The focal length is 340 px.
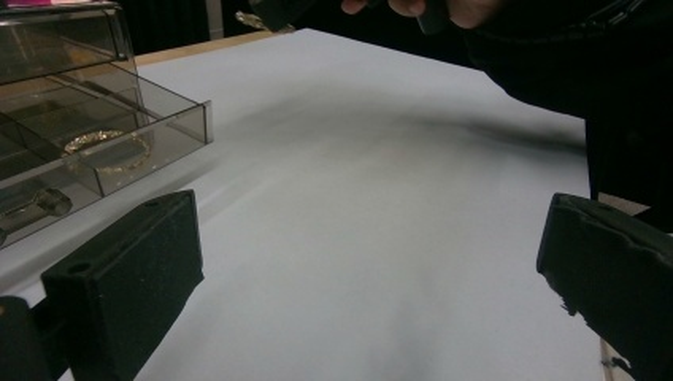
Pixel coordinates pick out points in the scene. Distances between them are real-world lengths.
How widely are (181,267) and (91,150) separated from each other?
0.119 meters

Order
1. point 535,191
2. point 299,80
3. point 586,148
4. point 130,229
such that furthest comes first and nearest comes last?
point 299,80 → point 586,148 → point 535,191 → point 130,229

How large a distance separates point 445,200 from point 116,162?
21.6 centimetres

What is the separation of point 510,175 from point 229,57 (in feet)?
1.333

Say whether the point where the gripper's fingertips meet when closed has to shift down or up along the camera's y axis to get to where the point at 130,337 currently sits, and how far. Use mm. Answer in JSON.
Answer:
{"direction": "down", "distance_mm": 22}

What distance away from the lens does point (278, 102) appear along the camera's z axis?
0.384 metres

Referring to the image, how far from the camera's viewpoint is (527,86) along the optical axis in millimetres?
318

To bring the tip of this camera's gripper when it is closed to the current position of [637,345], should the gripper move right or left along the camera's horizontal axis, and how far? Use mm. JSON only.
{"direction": "right", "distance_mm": 46}

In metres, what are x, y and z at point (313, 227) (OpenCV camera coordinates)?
(-0.014, 0.025, 0.223)

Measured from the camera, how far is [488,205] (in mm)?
263

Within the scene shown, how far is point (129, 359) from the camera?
65 millimetres

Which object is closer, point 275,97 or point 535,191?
point 535,191

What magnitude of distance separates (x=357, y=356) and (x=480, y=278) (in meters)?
0.091

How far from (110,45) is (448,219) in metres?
0.257

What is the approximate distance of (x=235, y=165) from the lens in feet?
0.892

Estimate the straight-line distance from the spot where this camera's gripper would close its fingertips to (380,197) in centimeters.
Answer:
14.7

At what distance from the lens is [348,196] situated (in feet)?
0.836

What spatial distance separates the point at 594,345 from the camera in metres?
0.173

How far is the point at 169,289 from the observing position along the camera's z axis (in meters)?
0.078

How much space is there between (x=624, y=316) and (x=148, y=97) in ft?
0.868

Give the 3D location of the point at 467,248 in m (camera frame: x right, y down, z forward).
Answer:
(0.086, 0.038, 0.222)

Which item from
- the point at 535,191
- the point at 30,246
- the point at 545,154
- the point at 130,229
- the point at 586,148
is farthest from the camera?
the point at 586,148

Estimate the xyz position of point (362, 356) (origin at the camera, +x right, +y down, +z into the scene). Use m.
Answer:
(0.013, 0.076, 0.157)

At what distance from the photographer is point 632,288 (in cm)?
6.4

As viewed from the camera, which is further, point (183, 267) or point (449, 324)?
point (449, 324)

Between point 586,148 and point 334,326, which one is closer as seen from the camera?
point 334,326

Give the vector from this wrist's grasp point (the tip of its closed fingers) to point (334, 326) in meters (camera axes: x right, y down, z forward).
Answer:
(-0.011, 0.060, 0.055)
